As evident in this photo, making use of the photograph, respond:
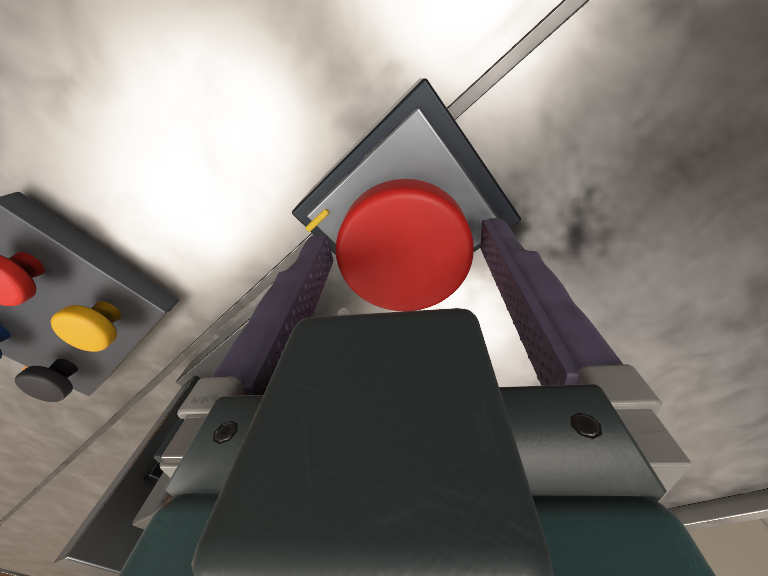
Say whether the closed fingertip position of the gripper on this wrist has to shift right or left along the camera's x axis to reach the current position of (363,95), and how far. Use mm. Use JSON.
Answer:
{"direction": "left", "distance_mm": 25}

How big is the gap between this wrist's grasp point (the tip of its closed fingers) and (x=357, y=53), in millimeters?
130

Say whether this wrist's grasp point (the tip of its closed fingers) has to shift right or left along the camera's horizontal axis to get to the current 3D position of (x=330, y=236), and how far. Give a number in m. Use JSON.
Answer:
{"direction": "left", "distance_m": 0.045}

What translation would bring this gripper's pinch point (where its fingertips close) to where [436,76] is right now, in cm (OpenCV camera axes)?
(2.3, -11.2, 3.3)

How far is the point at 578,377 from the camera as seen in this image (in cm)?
7.5

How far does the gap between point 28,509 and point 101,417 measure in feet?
1.849

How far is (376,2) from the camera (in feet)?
0.596

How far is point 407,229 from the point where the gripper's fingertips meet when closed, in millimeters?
26

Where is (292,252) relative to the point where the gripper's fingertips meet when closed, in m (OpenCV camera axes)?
(-0.093, -0.007, 0.110)

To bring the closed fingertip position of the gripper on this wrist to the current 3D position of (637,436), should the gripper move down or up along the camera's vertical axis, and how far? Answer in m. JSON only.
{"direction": "down", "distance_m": 0.055}

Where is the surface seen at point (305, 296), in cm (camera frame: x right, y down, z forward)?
(-3.2, 0.3, 12.6)

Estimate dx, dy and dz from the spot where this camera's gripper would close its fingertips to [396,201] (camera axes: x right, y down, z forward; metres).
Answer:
(-0.005, -0.012, -0.033)

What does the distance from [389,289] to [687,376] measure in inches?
15.28

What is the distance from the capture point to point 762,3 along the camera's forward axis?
172mm

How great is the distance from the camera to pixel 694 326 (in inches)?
11.79

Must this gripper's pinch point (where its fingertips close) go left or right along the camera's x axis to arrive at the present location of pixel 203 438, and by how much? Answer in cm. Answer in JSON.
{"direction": "left", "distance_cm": 4.6}

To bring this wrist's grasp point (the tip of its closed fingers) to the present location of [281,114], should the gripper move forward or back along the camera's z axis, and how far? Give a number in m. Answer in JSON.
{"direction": "forward", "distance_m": 0.052}

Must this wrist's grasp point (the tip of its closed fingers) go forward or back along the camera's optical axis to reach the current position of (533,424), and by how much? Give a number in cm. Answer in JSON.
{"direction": "back", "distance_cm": 11.2}

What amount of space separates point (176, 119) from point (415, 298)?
0.723 feet

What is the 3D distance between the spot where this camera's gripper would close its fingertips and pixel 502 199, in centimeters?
7.0
